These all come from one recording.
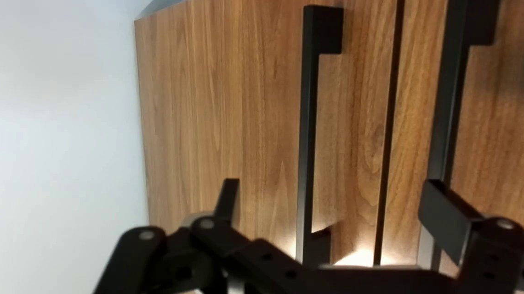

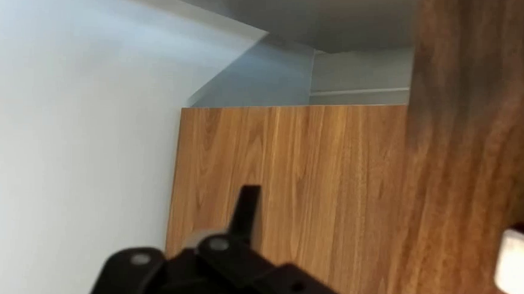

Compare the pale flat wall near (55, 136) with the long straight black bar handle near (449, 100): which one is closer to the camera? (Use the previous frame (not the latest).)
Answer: long straight black bar handle
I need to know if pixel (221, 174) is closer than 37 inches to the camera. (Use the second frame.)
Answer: yes
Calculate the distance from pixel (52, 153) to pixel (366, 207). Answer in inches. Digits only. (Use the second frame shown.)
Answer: 20.4
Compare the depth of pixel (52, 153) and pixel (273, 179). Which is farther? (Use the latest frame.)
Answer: pixel (52, 153)
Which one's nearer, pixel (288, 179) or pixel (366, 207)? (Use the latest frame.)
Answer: pixel (366, 207)
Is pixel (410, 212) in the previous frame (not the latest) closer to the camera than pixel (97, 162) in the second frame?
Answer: yes
